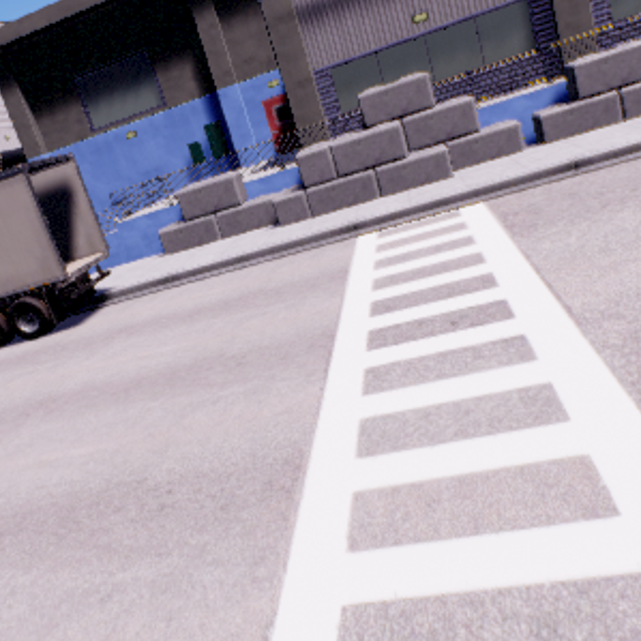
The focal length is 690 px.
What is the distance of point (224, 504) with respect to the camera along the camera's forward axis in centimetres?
631

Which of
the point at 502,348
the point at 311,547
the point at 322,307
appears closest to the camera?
the point at 311,547

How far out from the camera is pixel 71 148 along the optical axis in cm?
3196

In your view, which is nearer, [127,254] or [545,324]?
[545,324]

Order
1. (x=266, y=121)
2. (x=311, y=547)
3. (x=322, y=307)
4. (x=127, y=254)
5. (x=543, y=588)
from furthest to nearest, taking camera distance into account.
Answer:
(x=266, y=121) > (x=127, y=254) > (x=322, y=307) > (x=311, y=547) > (x=543, y=588)

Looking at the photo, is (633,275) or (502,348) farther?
(633,275)

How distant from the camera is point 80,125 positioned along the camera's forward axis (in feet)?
104

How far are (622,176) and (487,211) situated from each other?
2547 mm

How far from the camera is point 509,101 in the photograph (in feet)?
67.2

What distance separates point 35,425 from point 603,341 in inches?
307

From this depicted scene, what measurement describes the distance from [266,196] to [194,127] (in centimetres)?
1188

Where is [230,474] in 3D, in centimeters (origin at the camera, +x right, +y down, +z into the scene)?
(-93, 157, 685)

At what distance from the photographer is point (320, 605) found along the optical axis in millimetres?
4693

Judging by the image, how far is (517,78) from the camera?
21853 millimetres

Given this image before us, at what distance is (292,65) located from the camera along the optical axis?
21994mm

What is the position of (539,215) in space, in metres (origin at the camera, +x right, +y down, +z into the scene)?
(3.97, -1.94, 13.50)

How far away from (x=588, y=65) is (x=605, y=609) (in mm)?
17896

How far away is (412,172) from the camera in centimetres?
1933

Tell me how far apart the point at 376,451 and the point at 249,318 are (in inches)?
248

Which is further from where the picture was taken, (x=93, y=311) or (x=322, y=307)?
(x=93, y=311)

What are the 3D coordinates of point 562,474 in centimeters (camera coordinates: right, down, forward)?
(179, 118, 547)

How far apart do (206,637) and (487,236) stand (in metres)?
9.96

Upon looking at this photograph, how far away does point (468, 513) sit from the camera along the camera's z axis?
529cm
